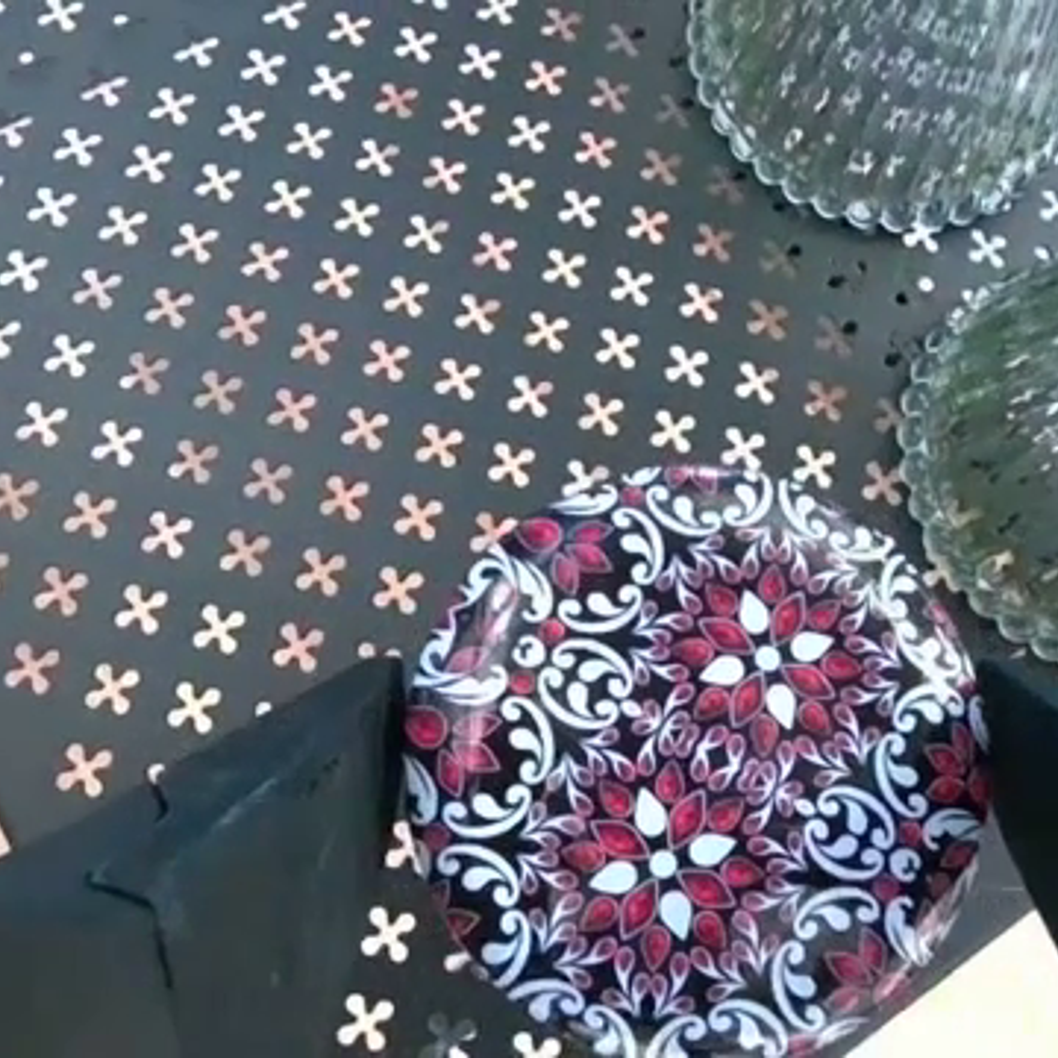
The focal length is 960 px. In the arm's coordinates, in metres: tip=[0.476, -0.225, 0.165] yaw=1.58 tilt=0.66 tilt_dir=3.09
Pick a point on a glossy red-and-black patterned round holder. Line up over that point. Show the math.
Glossy red-and-black patterned round holder: pixel (686, 733)
Going straight down, the gripper lands at: (710, 698)
Offset right in the image ≈ -0.005 m
Offset up in the image ≈ -0.005 m
Image right, in the arm's axes = (cos(yaw), sin(yaw)) = (cos(1.58), sin(1.58)) = (-0.009, 1.000)
Image up, in the arm's axes = (-sin(yaw), cos(yaw)) = (-1.000, -0.009)
Move = offset right × image right + offset up × image up = -0.005 × (-0.009, 1.000) + (-0.005) × (-1.000, -0.009) = (0.005, -0.005) m
Goal = tip + move = (0.476, -0.225) + (0.005, -0.005) = (0.481, -0.230) m
Distance to move = √(0.005² + (-0.005)²) = 0.007 m
Lined up before moving (within 0.02 m)? 0.007 < 0.02, so yes
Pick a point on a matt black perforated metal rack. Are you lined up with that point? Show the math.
Matt black perforated metal rack: pixel (101, 351)
Going straight down, the gripper lands at: (710, 698)
Offset right in the image ≈ -0.084 m
Offset up in the image ≈ 0.051 m
Image right, in the arm's axes = (cos(yaw), sin(yaw)) = (cos(1.58), sin(1.58)) = (-0.009, 1.000)
Image up, in the arm's axes = (-sin(yaw), cos(yaw)) = (-1.000, -0.009)
Move = offset right × image right + offset up × image up = -0.084 × (-0.009, 1.000) + 0.051 × (-1.000, -0.009) = (-0.050, -0.084) m
Goal = tip + move = (0.476, -0.225) + (-0.050, -0.084) = (0.426, -0.309) m
Distance to move = √((-0.050)² + (-0.084)²) = 0.098 m
Lined up (within 0.02 m)? 0.098 ≥ 0.02, so no
